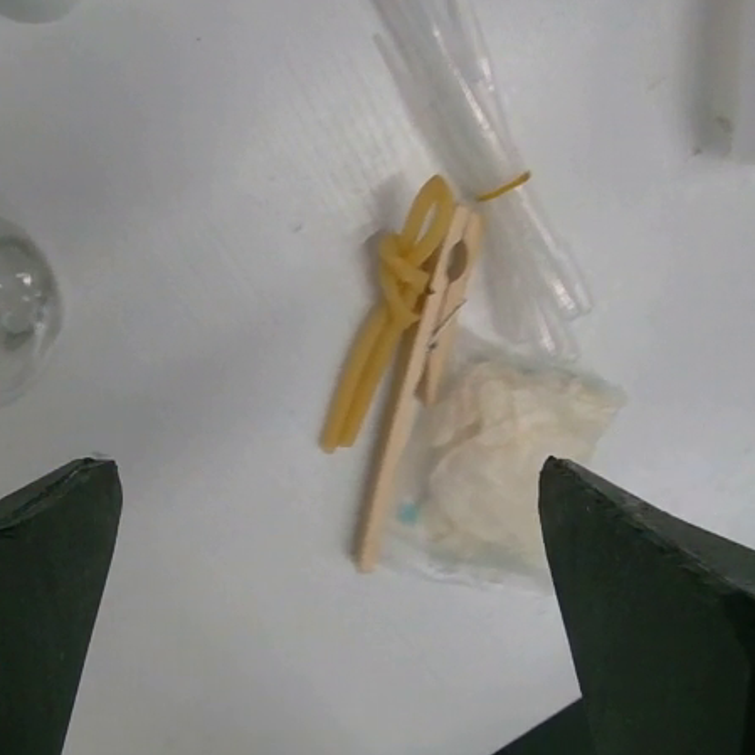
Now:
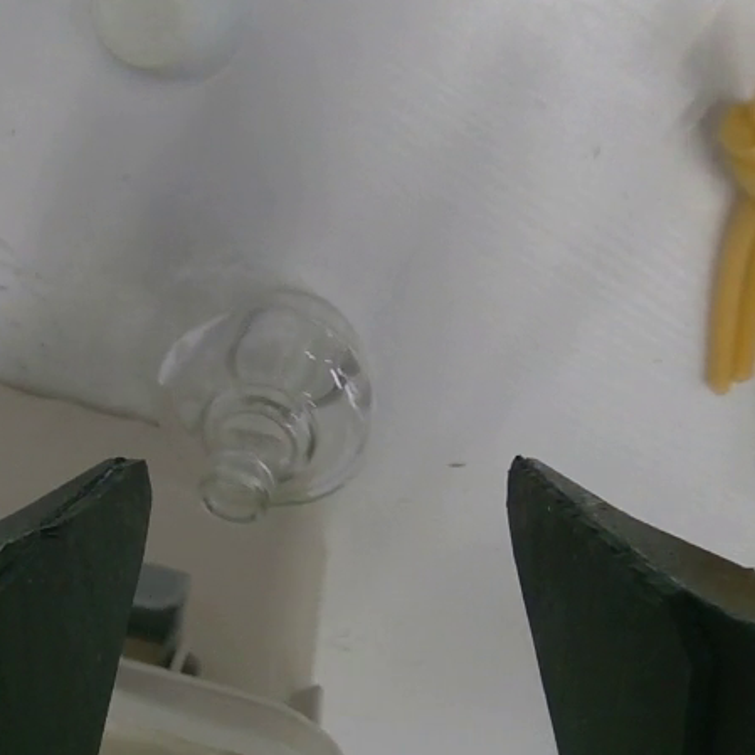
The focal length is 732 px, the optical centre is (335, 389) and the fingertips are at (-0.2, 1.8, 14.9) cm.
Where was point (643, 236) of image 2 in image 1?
[310, 304]
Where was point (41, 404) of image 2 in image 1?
out of view
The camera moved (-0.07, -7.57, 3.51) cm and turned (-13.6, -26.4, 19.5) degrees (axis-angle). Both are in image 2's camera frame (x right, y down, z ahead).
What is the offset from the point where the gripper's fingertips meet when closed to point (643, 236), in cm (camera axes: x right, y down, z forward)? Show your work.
Same point in image 1: (310, 304)
Lens distortion: small
Without the rotation = (310, 304) rotated by (13.6, 26.4, -19.5) degrees = (605, 56)
Disparity in y = 56 − 236 = -180 px
Pixels from centre = 56 − 389 = -333 px
Depth = (focal length × move down − pixels from centre × move ahead) ÷ disparity = (732 × (-7.57) − (-333) × 3.51) ÷ (-180) = (-5541.24 − (-1168.83)) ÷ (-180) = -4372.41 ÷ (-180) = 24.3 cm
Right of the camera = (x − centre x) × depth ÷ focal length = (643 − 335) × 24.3 ÷ 732 = 10.2 cm
Down from the camera = (y − centre y) × depth ÷ focal length = (236 − 389) × 24.3 ÷ 732 = -5.1 cm
Offset = (right, down, depth) − fingertips = (10.2, -5.1, 24.3) − (-0.2, 1.8, 14.9) = (10.4, -6.9, 9.4) cm
Between the fingers? no
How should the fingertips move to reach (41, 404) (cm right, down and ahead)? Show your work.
Same point in image 1: out of view, so can't triangulate
Depth by eye ≈ 31.3 cm
Right of the camera = (x − centre x) × depth ÷ focal length = (41 − 335) × 31.3 ÷ 732 = -12.6 cm
Down from the camera = (y − centre y) × depth ÷ focal length = (404 − 389) × 31.3 ÷ 732 = 0.6 cm
Offset = (right, down, depth) − fingertips = (-12.6, 0.6, 31.3) − (-0.2, 1.8, 14.9) = (-12.4, -1.2, 16.4) cm
Between the fingers? no
